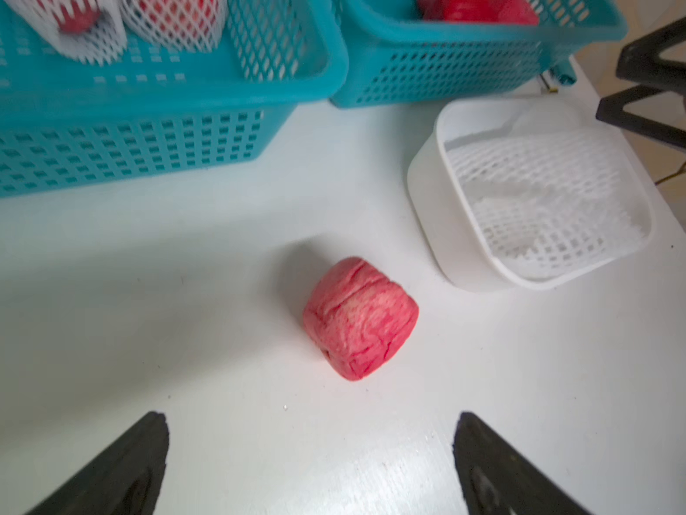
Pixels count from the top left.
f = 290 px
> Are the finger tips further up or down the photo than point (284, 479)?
Up.
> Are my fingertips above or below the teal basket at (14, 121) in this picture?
Below.
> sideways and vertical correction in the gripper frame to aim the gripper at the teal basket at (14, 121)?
11.3 cm to the left, 8.2 cm up.
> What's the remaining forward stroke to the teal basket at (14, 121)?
Around 5.9 cm.
